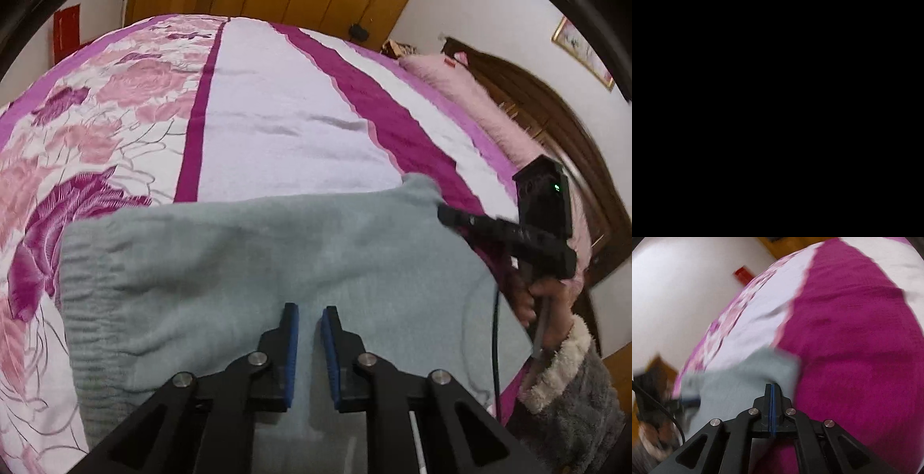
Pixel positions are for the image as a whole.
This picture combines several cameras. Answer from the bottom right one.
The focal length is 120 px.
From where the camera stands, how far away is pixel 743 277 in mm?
1816

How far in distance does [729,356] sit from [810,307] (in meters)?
0.177

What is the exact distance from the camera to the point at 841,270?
0.183 m

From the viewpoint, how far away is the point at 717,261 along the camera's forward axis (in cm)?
149.0

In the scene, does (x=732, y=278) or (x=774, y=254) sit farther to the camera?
(x=774, y=254)

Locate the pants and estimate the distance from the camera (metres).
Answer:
[734, 381], 0.167 metres

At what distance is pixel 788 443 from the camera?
81 millimetres

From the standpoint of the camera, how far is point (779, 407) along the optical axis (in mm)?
85

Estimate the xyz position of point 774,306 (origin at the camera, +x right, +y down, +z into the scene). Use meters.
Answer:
(-0.007, -0.102, 0.242)

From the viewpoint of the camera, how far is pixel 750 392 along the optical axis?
13.9 cm

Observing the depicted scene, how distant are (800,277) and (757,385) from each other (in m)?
0.289

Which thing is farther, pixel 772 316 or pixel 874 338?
pixel 772 316

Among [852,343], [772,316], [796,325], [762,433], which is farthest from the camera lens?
[772,316]

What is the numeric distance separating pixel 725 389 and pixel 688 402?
0.394ft

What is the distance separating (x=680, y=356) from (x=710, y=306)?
0.845 meters

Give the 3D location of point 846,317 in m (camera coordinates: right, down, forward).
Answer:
(0.077, -0.043, 0.116)

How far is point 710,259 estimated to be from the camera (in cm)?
138.2

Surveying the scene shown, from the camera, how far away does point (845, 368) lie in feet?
0.293
